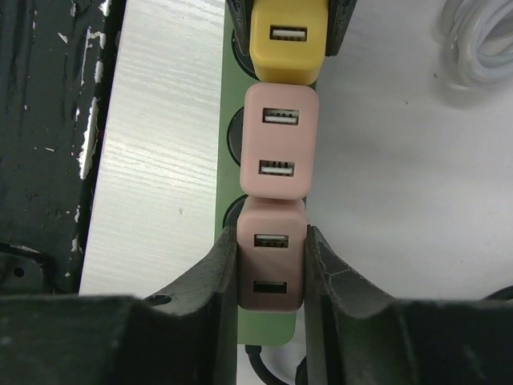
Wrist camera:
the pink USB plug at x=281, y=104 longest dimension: 4 cm.
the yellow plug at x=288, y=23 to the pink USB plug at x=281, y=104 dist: 3 cm.
